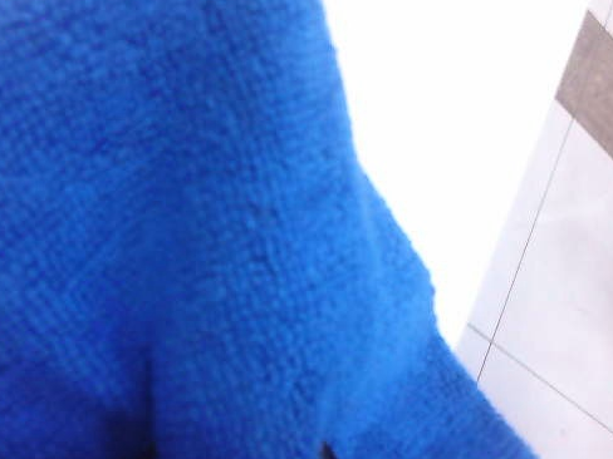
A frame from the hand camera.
### Tell me how far into the scene point 547,453 sits, measured from the camera. Roughly is fine. Spell it out.
One hundred twenty-nine centimetres.

### what depth is the rag located at 137,272 at
Roughly is fine. Spell it out.
Nine centimetres.

### What distance separates point 466,312 from the camera? Roughly is fine. Spell it out.
Fifteen centimetres.

### Are the camera and point 560,151 separated by more than 60 centimetres?
Yes.

### I need to know which is nearer the camera, point 589,370 or point 126,124.
Point 126,124.

### If I'm looking through this camera, how far away is point 523,233? Roughly is fine. Spell it out.
One hundred thirty-two centimetres.

### More than 97 centimetres between the camera and point 558,227?
Yes.

